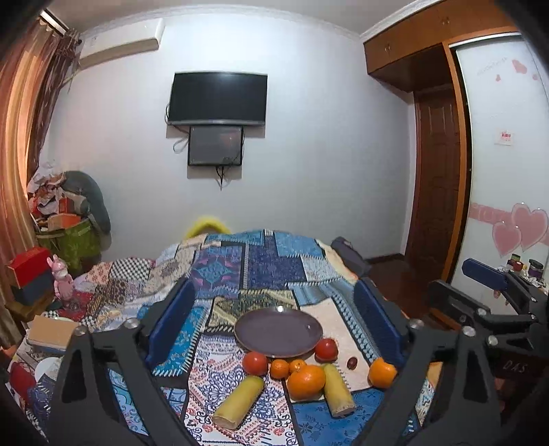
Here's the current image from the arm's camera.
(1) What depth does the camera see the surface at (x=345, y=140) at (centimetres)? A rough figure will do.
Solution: About 174 centimeters from the camera.
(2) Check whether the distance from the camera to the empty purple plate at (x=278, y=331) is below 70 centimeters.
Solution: Yes
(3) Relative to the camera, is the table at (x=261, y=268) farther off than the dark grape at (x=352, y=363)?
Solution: Yes
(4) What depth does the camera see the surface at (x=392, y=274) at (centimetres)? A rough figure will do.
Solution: Its depth is about 193 centimeters.
